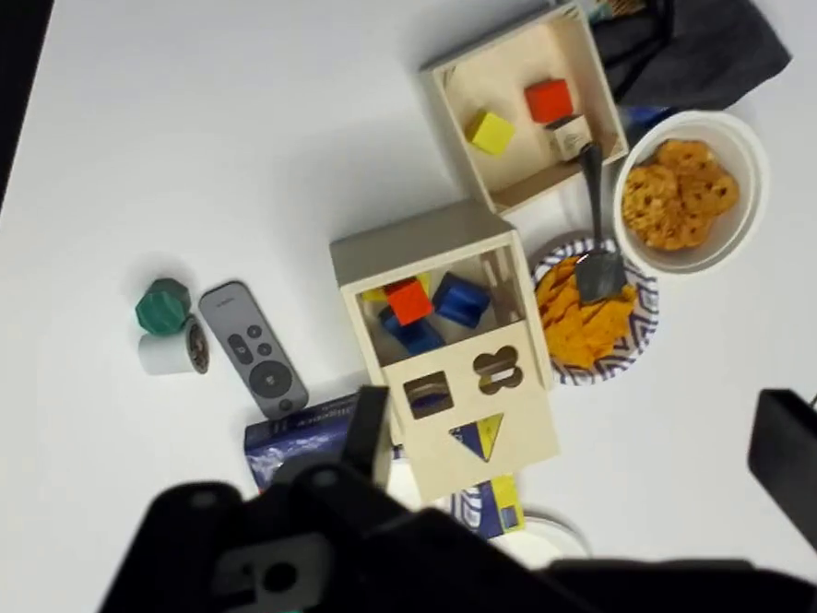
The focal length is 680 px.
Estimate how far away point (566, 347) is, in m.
0.67
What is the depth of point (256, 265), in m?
0.61
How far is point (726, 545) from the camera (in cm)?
84.2
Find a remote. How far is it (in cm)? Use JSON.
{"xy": [253, 348], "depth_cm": 62.9}
